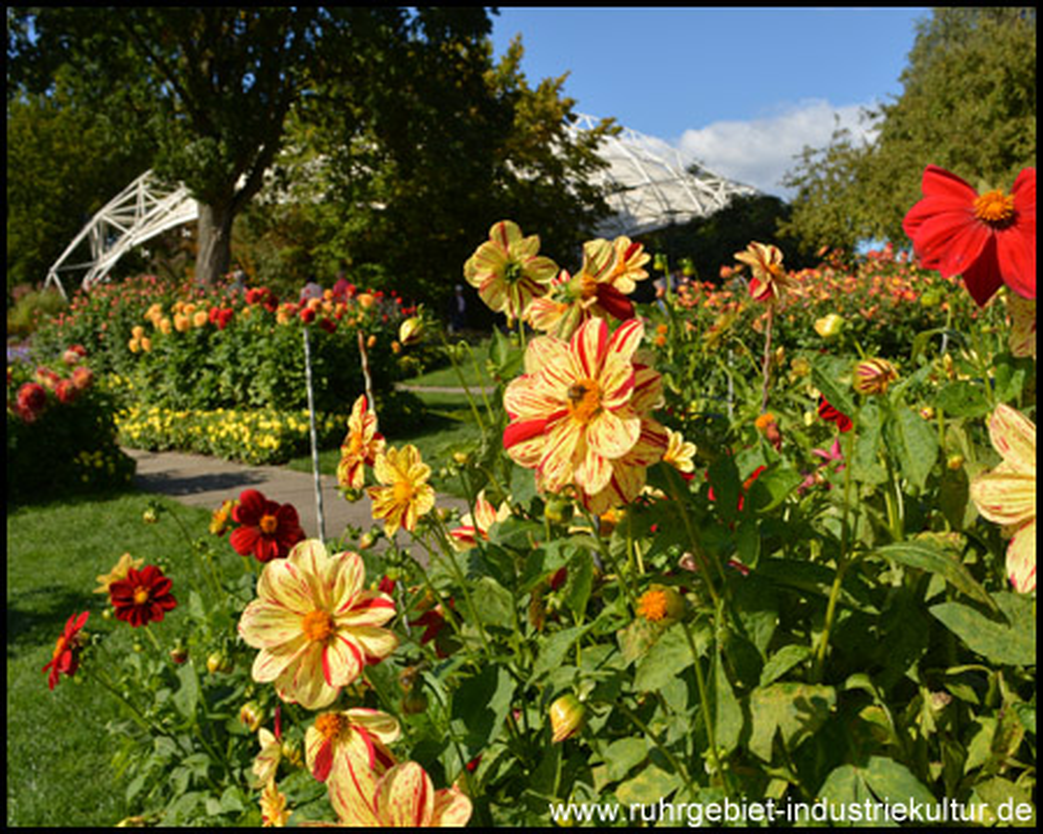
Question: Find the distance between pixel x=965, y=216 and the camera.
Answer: About 290 centimeters.

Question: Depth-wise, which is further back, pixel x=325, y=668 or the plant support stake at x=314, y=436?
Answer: Looks like the plant support stake at x=314, y=436.

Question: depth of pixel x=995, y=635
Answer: Looks like 297 centimeters.

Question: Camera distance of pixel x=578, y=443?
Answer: 292 centimeters or so.

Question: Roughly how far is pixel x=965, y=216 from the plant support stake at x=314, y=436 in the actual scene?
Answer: I get 243 centimeters.

